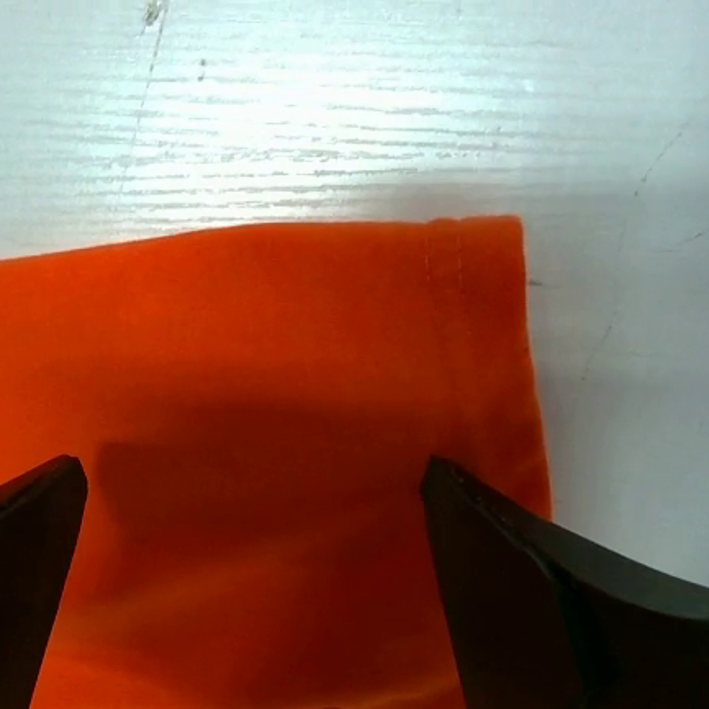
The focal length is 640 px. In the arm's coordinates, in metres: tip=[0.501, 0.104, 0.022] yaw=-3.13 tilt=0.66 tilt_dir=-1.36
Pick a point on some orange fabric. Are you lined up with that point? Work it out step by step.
Orange fabric: pixel (252, 385)
Where the gripper would land if it went straight down: (255, 470)
Offset right in the image ≈ -0.001 m
Offset up in the image ≈ 0.020 m
Image right, in the arm's axes = (cos(yaw), sin(yaw)) = (cos(-3.13), sin(-3.13)) = (-1.000, -0.012)
Image up, in the arm's axes = (-sin(yaw), cos(yaw)) = (0.012, -1.000)
Move = offset right × image right + offset up × image up = -0.001 × (-1.000, -0.012) + 0.020 × (0.012, -1.000) = (0.001, -0.020) m
New position = tip + move = (0.501, 0.104) + (0.001, -0.020) = (0.502, 0.084) m
Distance to move = √(0.001² + (-0.020)²) = 0.02002 m
Lined up (within 0.02 m)? 0.02002 ≥ 0.02, so no
